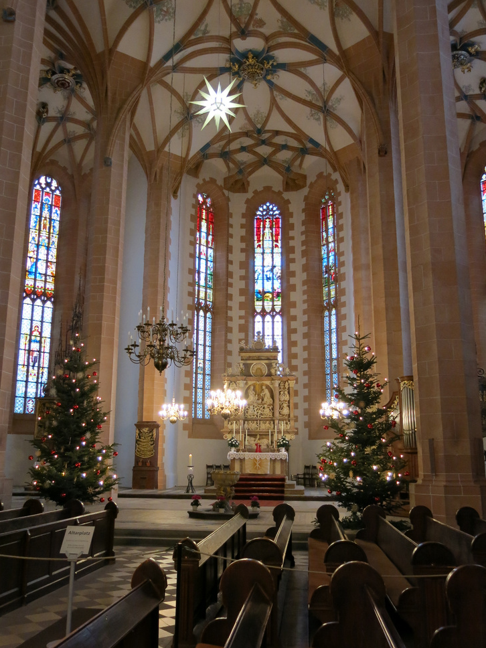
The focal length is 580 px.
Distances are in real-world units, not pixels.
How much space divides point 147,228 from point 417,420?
46.3 ft

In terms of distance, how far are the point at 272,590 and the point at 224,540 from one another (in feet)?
7.94

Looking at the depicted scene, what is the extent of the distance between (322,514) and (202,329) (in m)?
15.9

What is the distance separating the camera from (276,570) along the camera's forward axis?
4572 mm

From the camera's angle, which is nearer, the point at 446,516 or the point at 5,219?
the point at 446,516

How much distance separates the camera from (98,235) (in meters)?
15.2

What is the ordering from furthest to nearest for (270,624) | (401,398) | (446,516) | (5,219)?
(401,398), (5,219), (446,516), (270,624)

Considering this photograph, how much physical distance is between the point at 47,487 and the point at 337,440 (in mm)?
5590

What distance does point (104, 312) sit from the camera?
14.9 metres

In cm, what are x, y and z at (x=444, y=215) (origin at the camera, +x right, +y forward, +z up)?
(318, 916, 171)

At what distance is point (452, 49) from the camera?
1653 centimetres

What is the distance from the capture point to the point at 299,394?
22891mm

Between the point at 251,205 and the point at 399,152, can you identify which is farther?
the point at 251,205

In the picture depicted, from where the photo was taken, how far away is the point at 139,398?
19415 millimetres

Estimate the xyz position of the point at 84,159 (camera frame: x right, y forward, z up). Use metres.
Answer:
(-6.15, 22.25, 6.36)

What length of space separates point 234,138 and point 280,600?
66.2ft

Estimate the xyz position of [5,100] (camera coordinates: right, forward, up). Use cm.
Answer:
(-422, 1021, 398)

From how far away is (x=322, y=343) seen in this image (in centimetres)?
2324

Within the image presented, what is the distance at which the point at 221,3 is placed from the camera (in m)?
16.9

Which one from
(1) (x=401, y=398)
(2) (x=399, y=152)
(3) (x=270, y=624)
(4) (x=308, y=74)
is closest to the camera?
(3) (x=270, y=624)

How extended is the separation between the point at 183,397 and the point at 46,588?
1498 centimetres

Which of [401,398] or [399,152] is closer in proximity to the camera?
[401,398]

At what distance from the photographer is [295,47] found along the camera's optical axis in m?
18.1
